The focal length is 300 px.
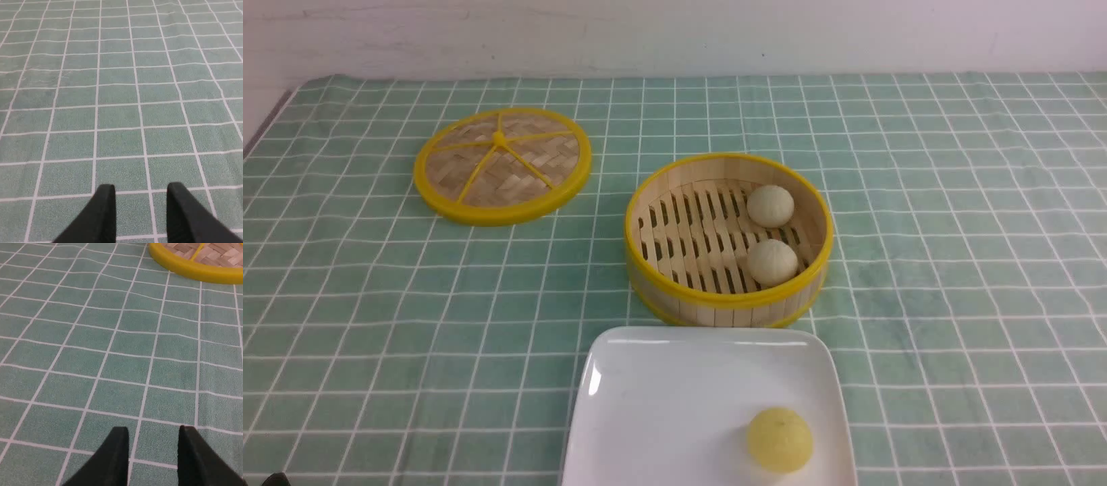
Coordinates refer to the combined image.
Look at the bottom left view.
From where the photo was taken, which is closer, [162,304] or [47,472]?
[47,472]

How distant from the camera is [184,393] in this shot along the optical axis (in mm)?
271

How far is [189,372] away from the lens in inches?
11.50

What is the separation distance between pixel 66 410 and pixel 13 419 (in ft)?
0.132

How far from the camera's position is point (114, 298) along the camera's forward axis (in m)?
0.385

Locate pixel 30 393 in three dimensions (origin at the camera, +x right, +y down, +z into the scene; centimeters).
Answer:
(-7.8, 2.5, 26.8)

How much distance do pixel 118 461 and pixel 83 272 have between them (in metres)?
0.383

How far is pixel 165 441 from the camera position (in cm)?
23.4

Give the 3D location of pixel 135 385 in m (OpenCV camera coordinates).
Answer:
(0.013, 0.019, 0.278)

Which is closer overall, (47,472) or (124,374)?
(47,472)

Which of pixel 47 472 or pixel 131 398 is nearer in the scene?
pixel 47 472

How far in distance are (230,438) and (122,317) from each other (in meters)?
0.185

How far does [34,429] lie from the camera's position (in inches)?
9.53

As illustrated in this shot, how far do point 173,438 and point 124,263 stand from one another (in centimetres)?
30.7

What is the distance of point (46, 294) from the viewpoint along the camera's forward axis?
386mm

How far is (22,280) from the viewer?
41.1cm

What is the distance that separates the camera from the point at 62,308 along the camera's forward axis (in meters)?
0.366

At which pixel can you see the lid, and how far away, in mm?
[214, 259], 432 mm
